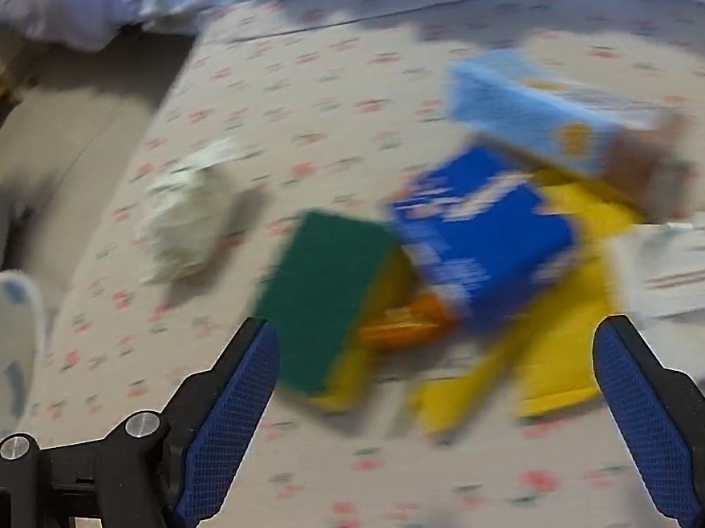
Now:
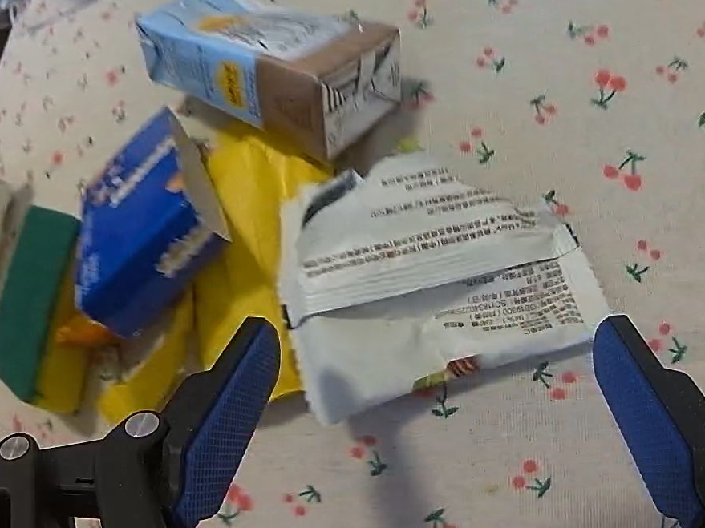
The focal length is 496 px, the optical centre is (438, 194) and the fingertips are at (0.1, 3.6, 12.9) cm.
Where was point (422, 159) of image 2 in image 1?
out of view
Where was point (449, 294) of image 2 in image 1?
out of view
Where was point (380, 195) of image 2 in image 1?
[697, 237]
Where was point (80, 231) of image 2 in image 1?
[405, 238]
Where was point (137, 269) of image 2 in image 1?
[517, 274]
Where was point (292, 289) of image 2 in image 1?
[637, 299]
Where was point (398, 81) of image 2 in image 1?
[674, 158]
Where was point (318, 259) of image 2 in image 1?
[661, 277]
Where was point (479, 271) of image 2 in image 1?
out of view
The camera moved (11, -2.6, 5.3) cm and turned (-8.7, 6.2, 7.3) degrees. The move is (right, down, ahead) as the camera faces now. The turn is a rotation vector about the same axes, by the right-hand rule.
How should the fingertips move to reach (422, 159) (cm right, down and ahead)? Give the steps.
Match in image 1: out of view, so can't triangulate
Estimated depth ~ 16.2 cm
Right of the camera = (x - centre x) * depth / focal length = (422 - 438) * 16.2 / 496 = -0.5 cm
Down from the camera = (y - centre y) * depth / focal length = (159 - 194) * 16.2 / 496 = -1.1 cm
From the fingertips = (right, down, depth) - fingertips = (-0.5, -1.1, 16.2) - (0.1, 3.6, 12.9) = (-0.6, -4.7, 3.3) cm
Would the fingertips close on that exact spot? no
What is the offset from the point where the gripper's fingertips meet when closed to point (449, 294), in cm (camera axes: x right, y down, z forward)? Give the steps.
Match in image 1: out of view, so can't triangulate
Estimated depth ~ 15.2 cm
Right of the camera = (x - centre x) * depth / focal length = (449 - 438) * 15.2 / 496 = 0.3 cm
Down from the camera = (y - centre y) * depth / focal length = (294 - 194) * 15.2 / 496 = 3.1 cm
From the fingertips = (right, down, depth) - fingertips = (0.3, 3.1, 15.2) - (0.1, 3.6, 12.9) = (0.2, -0.5, 2.3) cm
Would the fingertips close on that exact spot? no
